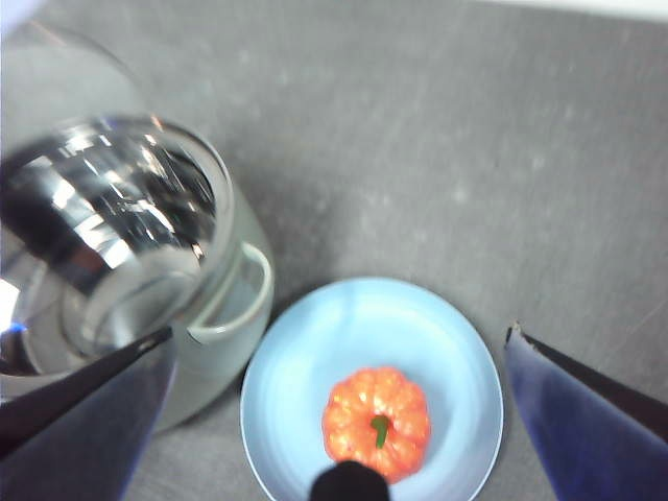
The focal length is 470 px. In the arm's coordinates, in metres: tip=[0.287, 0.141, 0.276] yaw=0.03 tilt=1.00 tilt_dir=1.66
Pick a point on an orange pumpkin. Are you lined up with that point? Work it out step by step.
Orange pumpkin: pixel (377, 427)
Spot straight below the gripper: (369, 494)
Error right in the image ≈ 0.008 m
Error up in the image ≈ 0.031 m
Image right, in the arm's axes = (cos(yaw), sin(yaw)) = (cos(0.03), sin(0.03)) = (1.000, 0.030)
Image up, in the arm's axes = (-sin(yaw), cos(yaw)) = (-0.030, 1.000)
Move = error right × image right + error up × image up = 0.008 × (1.000, 0.030) + 0.031 × (-0.030, 1.000) = (0.007, 0.031) m
New position = tip + move = (0.287, 0.141) + (0.007, 0.031) = (0.294, 0.172) m
Length of the move = √(0.007² + 0.031²) = 0.032 m
Lined up (within 0.02 m)? 0.032 ≥ 0.02, so no
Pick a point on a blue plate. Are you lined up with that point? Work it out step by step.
Blue plate: pixel (356, 324)
Spot straight below the gripper: (369, 494)
Error right in the image ≈ -0.008 m
Error up in the image ≈ 0.133 m
Image right, in the arm's axes = (cos(yaw), sin(yaw)) = (cos(0.03), sin(0.03)) = (1.000, 0.030)
Image up, in the arm's axes = (-sin(yaw), cos(yaw)) = (-0.030, 1.000)
Move = error right × image right + error up × image up = -0.008 × (1.000, 0.030) + 0.133 × (-0.030, 1.000) = (-0.012, 0.133) m
New position = tip + move = (0.287, 0.141) + (-0.012, 0.133) = (0.275, 0.274) m
Length of the move = √((-0.012)² + 0.133²) = 0.134 m
Lined up (within 0.02 m)? 0.134 ≥ 0.02, so no
